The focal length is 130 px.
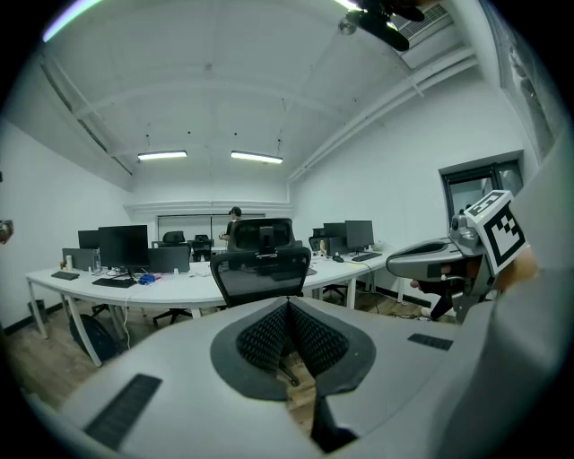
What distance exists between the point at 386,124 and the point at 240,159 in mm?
3912

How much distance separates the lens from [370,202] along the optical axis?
2141 millimetres

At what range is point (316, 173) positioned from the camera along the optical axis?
3591 mm

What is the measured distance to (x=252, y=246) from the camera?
0.633 meters

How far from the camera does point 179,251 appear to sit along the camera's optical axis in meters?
1.066

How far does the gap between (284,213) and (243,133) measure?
9.186 feet

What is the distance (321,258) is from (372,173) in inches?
70.56

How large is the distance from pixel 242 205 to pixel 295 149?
2324 millimetres

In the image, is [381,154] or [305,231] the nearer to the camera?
[381,154]

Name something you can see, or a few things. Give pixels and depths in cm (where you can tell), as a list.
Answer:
- person (235, 215)
- black mesh-backed office chair (260, 277)
- white curved desk (193, 290): 73.0 cm

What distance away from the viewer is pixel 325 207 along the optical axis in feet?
10.774

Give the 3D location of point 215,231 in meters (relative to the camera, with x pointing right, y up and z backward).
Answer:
(-2.283, -0.058, -4.023)

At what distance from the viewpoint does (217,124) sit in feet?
7.731

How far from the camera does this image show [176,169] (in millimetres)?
3218

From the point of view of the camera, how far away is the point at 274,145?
133.04 inches

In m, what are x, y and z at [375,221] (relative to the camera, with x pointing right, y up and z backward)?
(1.499, 0.138, -2.069)

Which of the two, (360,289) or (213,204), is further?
(213,204)
